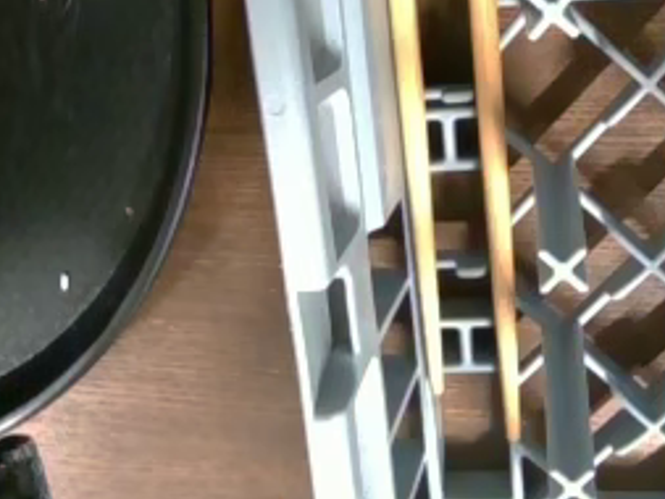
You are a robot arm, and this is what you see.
- the surface at (432, 80) ↔ the surface at (272, 224) distance: 8 centimeters
- which nearer the surface at (272, 224) or the surface at (432, 80): the surface at (432, 80)
- the surface at (495, 324) observed depth: 27 centimeters
- sensor-to-surface at (440, 111) distance: 25 centimeters
- range offset the surface at (145, 400) behind the surface at (245, 132): 5 centimeters
- 3D dist the surface at (495, 324) to the surface at (145, 400): 14 centimeters
- the surface at (542, 413) camera distance: 29 centimeters
- estimated 3D distance, the surface at (245, 132) to the surface at (542, 413): 14 centimeters
